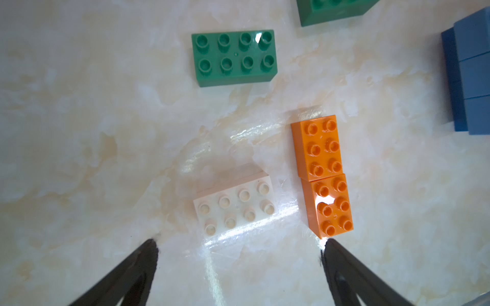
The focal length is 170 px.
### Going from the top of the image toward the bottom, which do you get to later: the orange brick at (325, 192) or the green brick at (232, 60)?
the orange brick

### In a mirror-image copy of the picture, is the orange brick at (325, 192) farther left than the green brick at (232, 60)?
yes

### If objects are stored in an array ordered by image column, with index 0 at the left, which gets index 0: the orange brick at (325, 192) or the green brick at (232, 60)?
the green brick

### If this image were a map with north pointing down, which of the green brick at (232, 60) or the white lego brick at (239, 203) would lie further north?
the white lego brick

